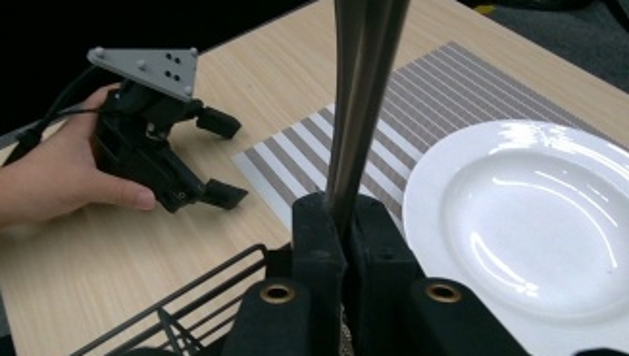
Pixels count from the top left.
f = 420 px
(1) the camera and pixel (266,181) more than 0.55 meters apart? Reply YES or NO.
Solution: NO
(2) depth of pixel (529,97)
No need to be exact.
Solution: 44 centimeters
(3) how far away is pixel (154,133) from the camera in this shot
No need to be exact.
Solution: 32 centimeters
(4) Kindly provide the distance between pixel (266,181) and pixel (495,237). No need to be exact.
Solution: 20 centimeters
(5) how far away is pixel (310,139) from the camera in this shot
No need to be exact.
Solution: 42 centimeters
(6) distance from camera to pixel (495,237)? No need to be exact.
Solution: 34 centimeters
